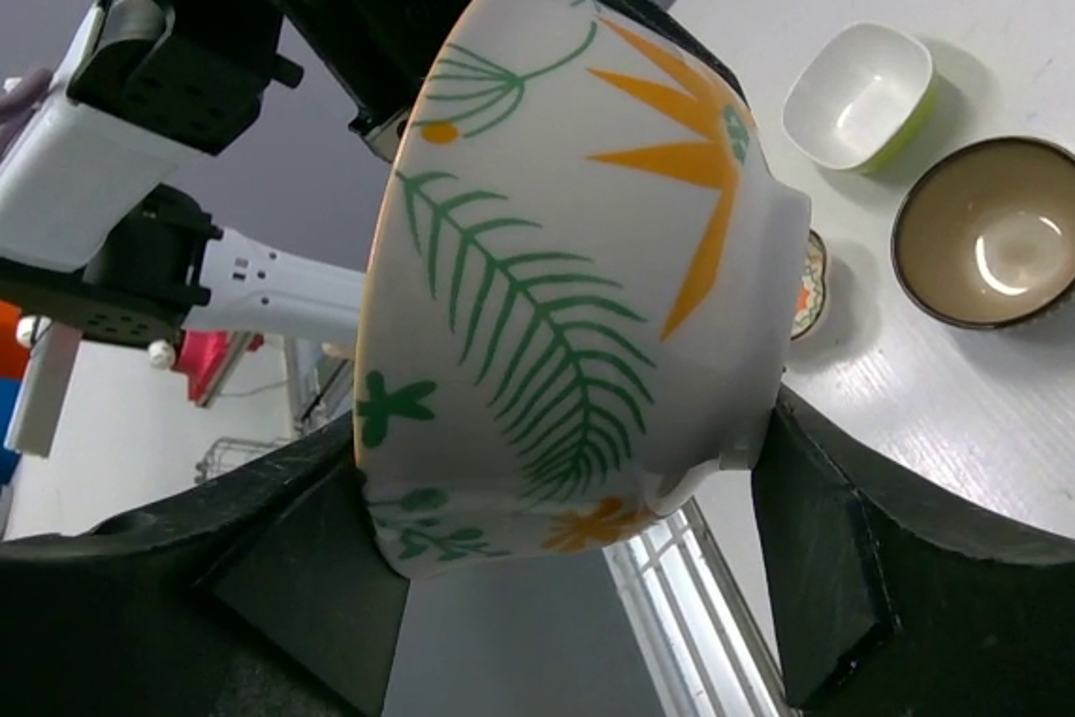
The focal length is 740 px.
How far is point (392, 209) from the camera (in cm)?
9.3
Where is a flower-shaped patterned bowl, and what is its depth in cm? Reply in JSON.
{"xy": [588, 262], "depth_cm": 10.1}
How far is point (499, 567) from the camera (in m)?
0.719
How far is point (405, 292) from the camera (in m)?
0.094
